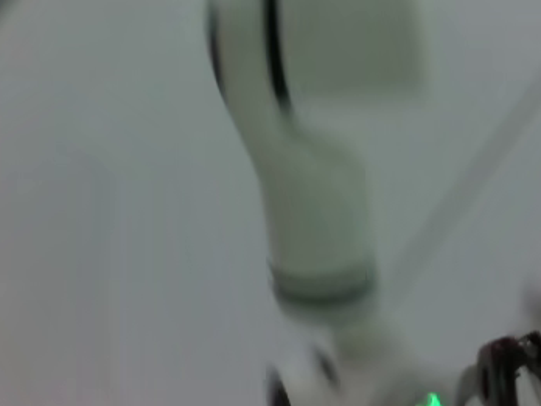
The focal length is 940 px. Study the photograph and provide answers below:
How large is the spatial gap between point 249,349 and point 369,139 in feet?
0.666

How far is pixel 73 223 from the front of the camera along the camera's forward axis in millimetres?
773

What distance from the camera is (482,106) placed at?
807 millimetres

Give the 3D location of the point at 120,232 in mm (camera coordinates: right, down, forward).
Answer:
(-123, 24, 777)

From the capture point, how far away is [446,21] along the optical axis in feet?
2.617

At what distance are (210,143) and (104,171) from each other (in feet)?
0.296

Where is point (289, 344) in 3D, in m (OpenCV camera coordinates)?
(0.016, 0.117, 0.788)

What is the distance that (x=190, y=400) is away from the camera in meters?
0.779

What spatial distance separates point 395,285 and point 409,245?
0.036m

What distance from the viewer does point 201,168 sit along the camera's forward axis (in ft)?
2.576

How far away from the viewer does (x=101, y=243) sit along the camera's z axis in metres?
0.775

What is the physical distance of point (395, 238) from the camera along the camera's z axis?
0.802m

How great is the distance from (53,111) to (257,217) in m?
0.189

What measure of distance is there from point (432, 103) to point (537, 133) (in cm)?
9.4

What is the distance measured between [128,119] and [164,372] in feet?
0.689

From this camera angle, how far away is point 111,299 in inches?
30.50

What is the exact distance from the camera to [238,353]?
78.4 cm

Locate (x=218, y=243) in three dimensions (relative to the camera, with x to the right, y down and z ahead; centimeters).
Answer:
(-4.3, 3.4, 78.5)
